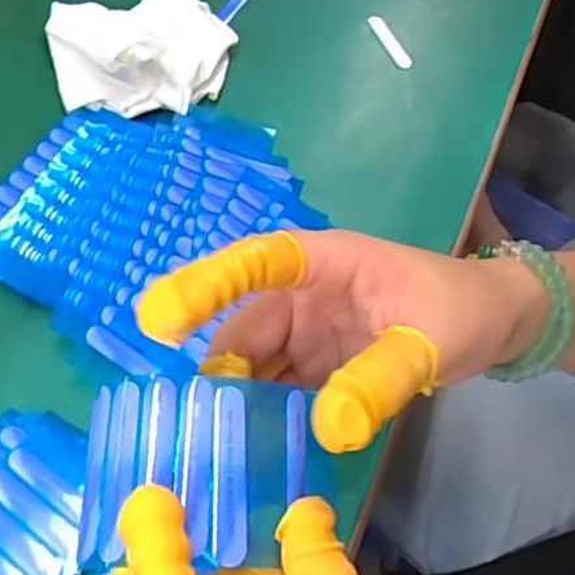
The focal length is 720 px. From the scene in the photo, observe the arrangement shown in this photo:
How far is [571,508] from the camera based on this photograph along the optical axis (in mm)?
481

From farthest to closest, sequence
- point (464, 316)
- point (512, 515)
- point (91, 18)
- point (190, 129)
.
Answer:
point (512, 515) → point (91, 18) → point (190, 129) → point (464, 316)

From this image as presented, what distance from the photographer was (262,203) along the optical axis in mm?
385

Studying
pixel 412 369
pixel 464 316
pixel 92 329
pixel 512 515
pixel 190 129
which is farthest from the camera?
pixel 512 515

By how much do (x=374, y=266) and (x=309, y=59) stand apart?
25.7 centimetres

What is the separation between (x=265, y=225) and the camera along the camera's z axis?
1.247 feet

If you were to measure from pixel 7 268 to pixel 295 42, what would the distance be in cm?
24.0

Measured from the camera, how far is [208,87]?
1.413 ft

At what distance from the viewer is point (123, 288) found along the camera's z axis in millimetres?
348

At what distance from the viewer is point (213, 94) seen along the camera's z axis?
0.43m

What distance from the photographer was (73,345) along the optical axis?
343 mm

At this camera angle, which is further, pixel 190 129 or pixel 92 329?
pixel 190 129

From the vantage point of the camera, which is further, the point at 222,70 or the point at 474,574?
the point at 474,574

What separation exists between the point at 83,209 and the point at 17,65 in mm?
136

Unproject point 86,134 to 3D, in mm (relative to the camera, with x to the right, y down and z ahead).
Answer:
(-114, -87, 397)

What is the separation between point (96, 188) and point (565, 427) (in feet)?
1.09

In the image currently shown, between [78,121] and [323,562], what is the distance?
0.29m

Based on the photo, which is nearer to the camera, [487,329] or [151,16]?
[487,329]

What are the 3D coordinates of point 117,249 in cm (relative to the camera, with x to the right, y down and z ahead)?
(-8.5, -1.9, 35.9)

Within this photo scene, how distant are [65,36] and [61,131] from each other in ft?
0.23

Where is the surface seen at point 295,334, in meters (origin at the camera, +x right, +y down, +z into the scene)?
(0.003, 0.017, 0.276)

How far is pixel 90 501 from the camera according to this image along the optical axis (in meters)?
0.23

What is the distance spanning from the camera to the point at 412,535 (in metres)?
0.53
